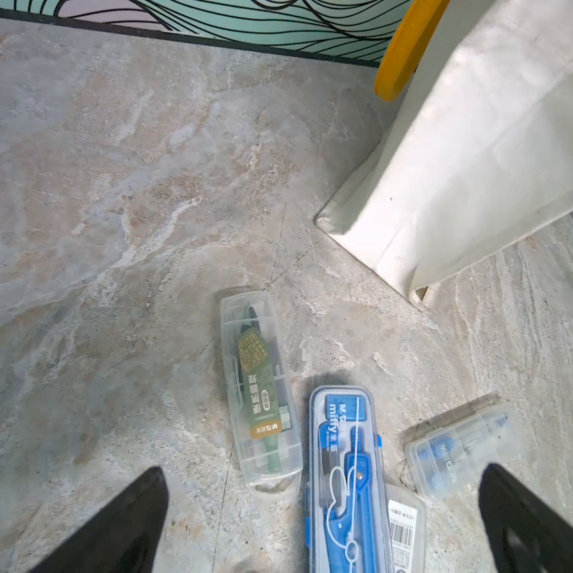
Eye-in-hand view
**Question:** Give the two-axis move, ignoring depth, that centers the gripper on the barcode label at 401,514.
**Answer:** The offset is 5.6 cm right and 15.1 cm down.

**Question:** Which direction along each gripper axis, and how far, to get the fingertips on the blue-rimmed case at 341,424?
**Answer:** In the end effector's frame, the offset from the fingertips to the blue-rimmed case at 341,424 is 1.3 cm right, 10.2 cm down and 10.9 cm forward.

